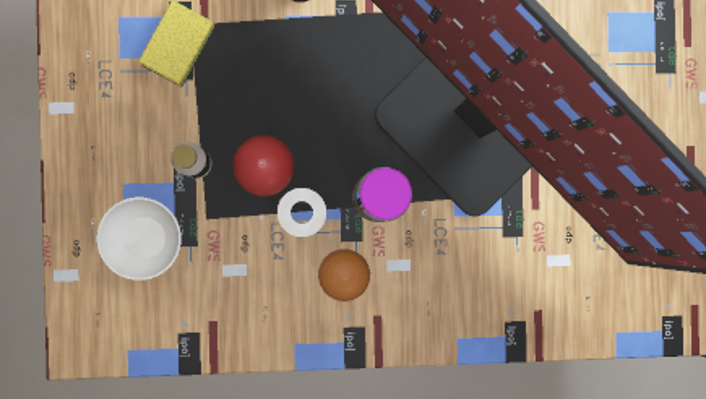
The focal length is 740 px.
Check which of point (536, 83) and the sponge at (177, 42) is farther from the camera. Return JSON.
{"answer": "sponge at (177, 42)"}
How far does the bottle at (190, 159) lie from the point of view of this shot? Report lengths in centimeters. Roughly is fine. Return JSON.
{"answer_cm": 95}
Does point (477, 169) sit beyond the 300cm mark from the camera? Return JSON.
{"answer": false}
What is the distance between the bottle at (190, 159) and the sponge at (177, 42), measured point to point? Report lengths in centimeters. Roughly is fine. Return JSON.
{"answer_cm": 19}
